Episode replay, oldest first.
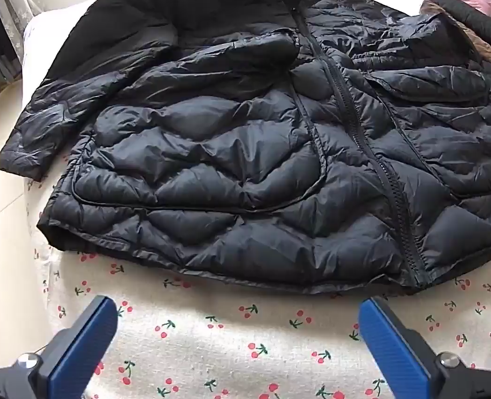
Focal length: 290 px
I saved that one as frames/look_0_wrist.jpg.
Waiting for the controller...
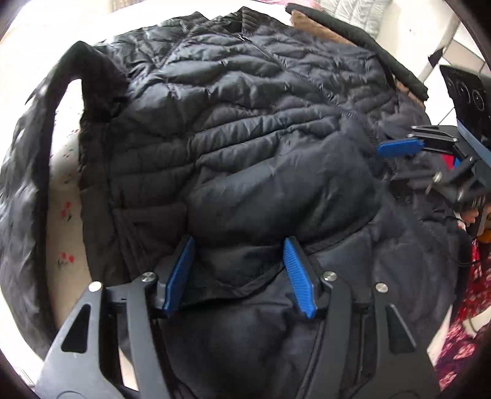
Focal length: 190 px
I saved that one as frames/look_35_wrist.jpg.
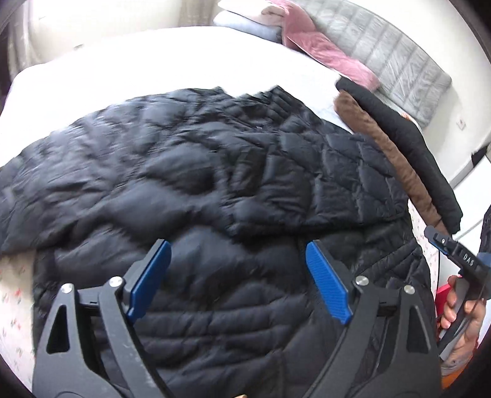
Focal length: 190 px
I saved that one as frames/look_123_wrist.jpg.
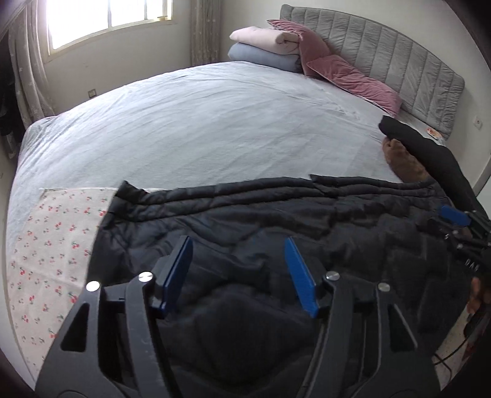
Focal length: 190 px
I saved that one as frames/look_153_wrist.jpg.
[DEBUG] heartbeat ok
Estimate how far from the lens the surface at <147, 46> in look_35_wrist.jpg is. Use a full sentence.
Along the camera's viewing axis, the surface at <147, 46> in look_35_wrist.jpg is 18.0 centimetres out.
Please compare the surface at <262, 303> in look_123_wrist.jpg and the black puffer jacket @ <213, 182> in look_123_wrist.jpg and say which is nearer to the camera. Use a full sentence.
Weighing the surface at <262, 303> in look_123_wrist.jpg against the black puffer jacket @ <213, 182> in look_123_wrist.jpg for camera distance, the nearer is the surface at <262, 303> in look_123_wrist.jpg.
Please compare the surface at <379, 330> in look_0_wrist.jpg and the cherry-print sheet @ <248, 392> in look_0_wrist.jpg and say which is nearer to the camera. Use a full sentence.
Of the surface at <379, 330> in look_0_wrist.jpg and the cherry-print sheet @ <248, 392> in look_0_wrist.jpg, the shallower in depth is the surface at <379, 330> in look_0_wrist.jpg.
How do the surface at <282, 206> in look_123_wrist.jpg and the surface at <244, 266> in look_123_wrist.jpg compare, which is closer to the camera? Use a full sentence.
Checking the surface at <282, 206> in look_123_wrist.jpg against the surface at <244, 266> in look_123_wrist.jpg, the one with less depth is the surface at <244, 266> in look_123_wrist.jpg.
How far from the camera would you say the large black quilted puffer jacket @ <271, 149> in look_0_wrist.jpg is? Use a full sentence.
Looking through the camera, the large black quilted puffer jacket @ <271, 149> in look_0_wrist.jpg is about 20.4 centimetres away.
